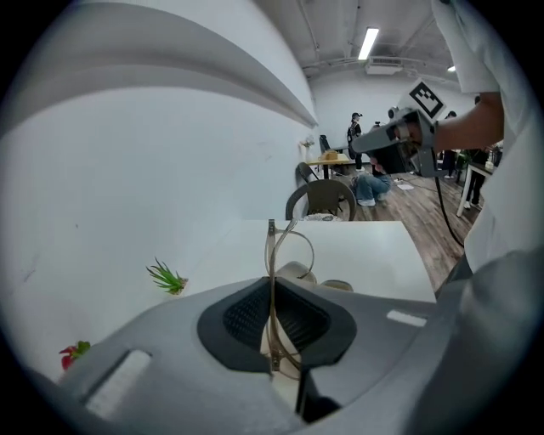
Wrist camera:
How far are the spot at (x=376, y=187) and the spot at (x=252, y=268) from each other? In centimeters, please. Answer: I'd say 193.2 centimeters.
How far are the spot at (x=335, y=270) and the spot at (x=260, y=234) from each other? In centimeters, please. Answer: I'd say 27.6 centimeters.
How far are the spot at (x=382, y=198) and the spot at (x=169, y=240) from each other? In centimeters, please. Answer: I'd say 232.0 centimeters.
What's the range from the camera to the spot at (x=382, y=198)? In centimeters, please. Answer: Roughly 155.7 centimeters from the viewpoint.
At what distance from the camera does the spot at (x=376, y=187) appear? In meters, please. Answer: It's about 1.455 meters away.
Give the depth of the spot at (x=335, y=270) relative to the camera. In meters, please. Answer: Roughly 0.258 meters.
